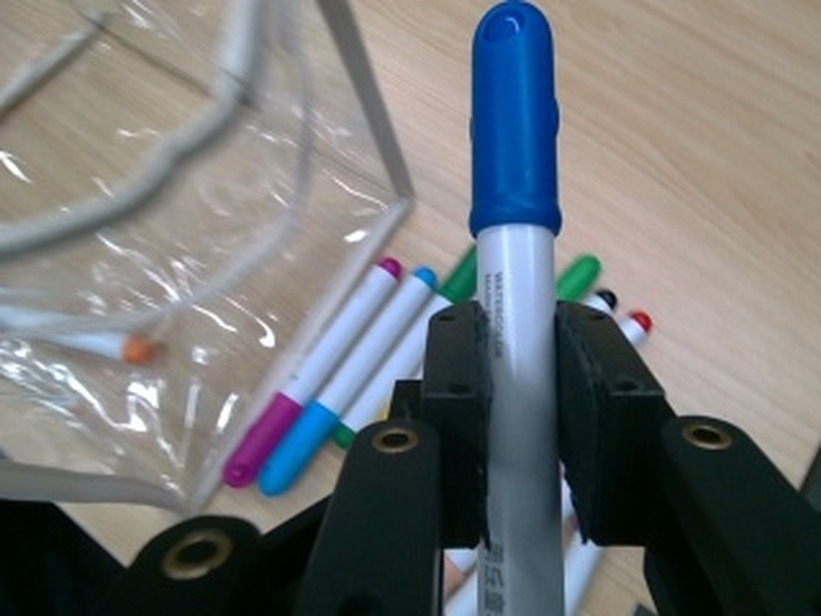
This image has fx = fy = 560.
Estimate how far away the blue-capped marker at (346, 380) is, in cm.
27.0
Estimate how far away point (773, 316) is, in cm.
30.9
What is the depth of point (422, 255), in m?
0.313
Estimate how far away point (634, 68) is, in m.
0.366
